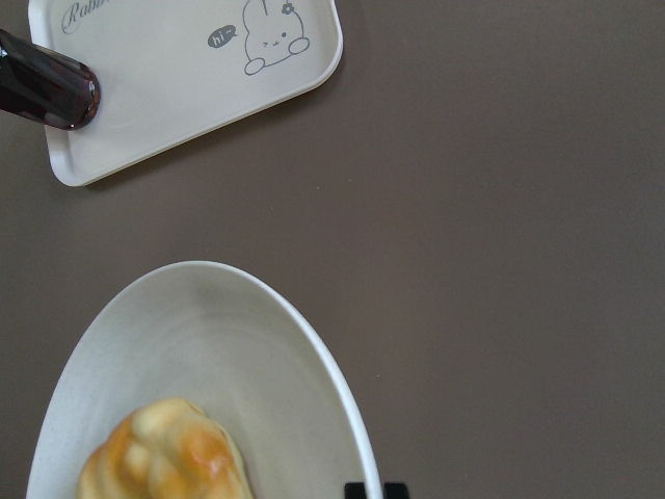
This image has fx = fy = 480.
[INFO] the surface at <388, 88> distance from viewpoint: 34.9 cm.
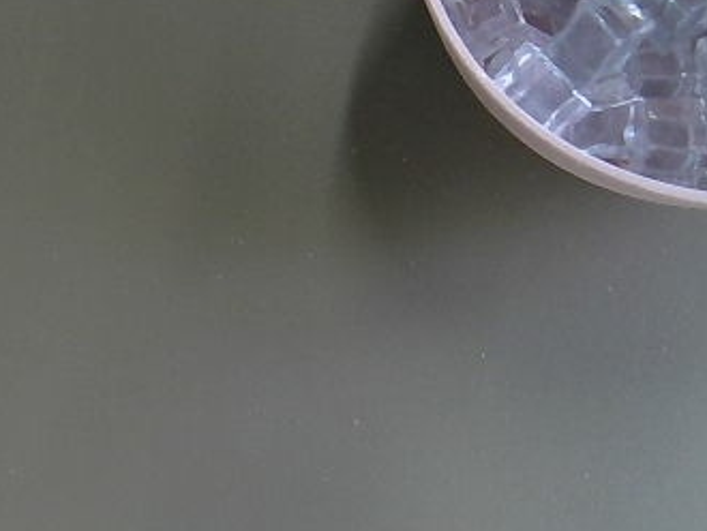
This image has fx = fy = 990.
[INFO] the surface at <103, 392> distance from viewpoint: 38.0 cm.
